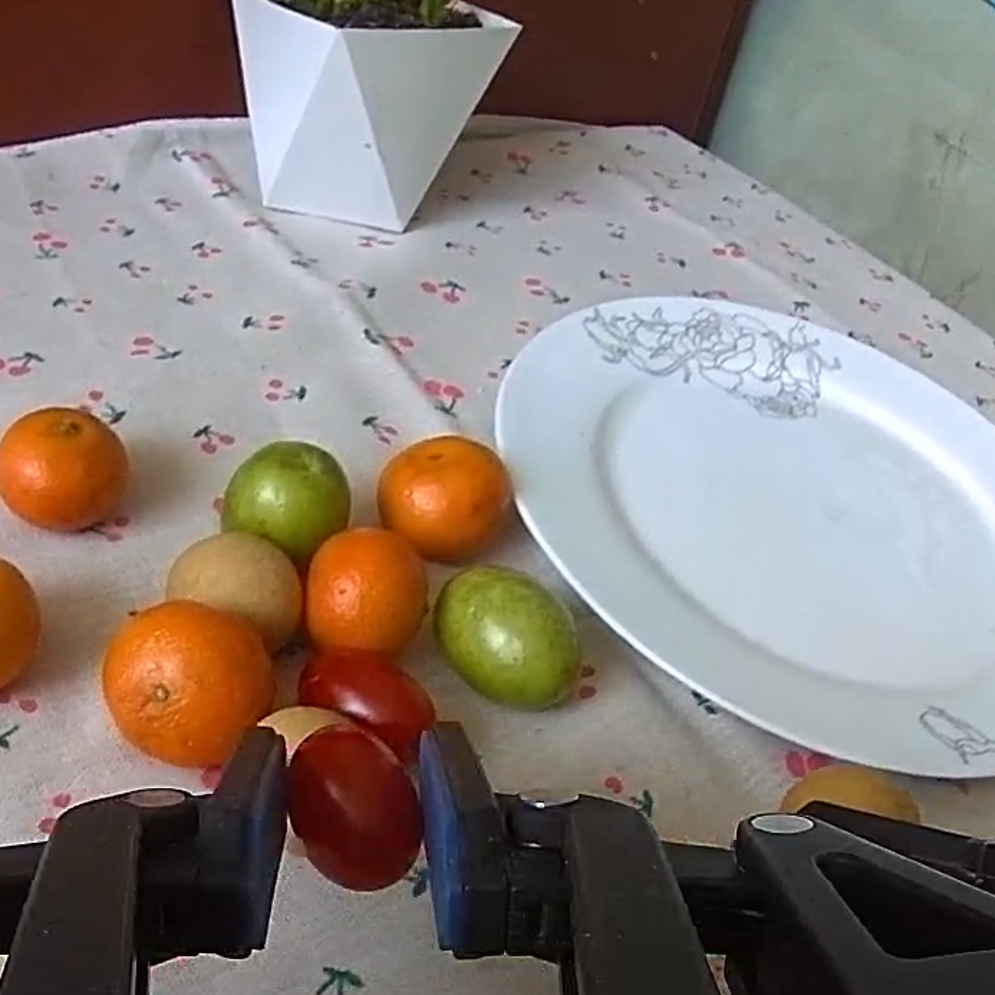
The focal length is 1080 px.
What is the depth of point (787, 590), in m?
0.268
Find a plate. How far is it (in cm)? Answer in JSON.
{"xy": [807, 530], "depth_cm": 28.9}
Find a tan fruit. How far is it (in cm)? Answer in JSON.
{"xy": [236, 590], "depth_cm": 21.4}
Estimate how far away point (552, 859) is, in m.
0.100
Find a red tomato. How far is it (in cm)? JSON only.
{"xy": [355, 810], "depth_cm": 13.6}
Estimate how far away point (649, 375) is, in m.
0.331
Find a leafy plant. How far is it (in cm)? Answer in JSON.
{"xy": [372, 99], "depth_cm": 36.0}
